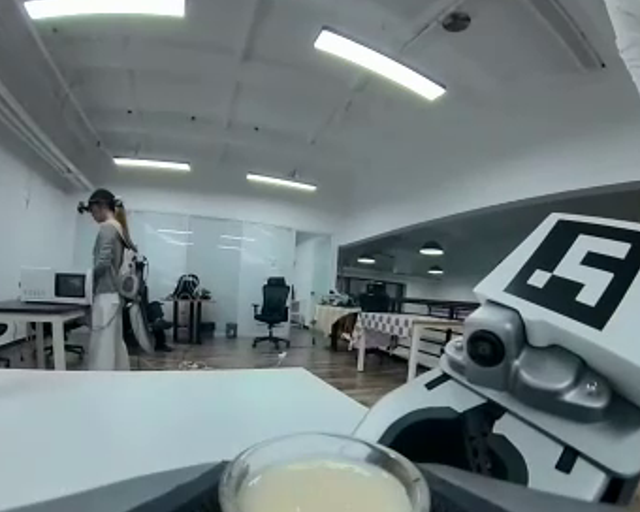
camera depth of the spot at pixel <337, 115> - 4.389 metres.
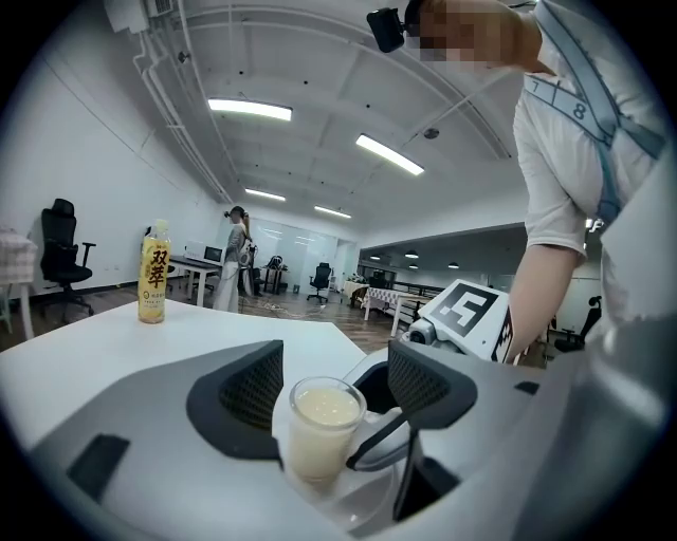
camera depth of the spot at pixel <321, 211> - 5.887 metres.
